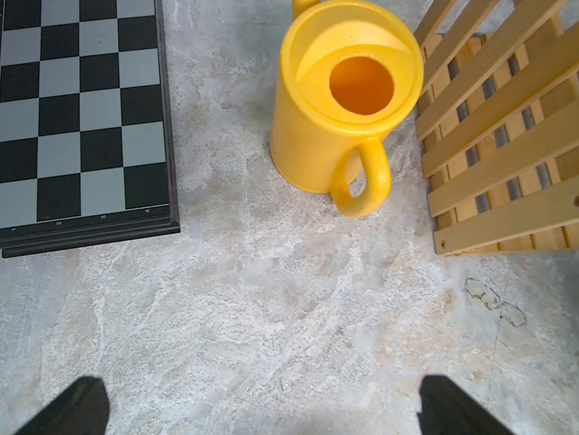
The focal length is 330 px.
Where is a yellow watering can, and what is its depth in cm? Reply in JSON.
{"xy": [350, 82], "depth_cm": 22.9}
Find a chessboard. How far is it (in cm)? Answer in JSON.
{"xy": [75, 143], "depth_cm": 28.1}
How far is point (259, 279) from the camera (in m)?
0.29
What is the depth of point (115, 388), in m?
0.27
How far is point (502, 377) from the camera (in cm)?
27.9
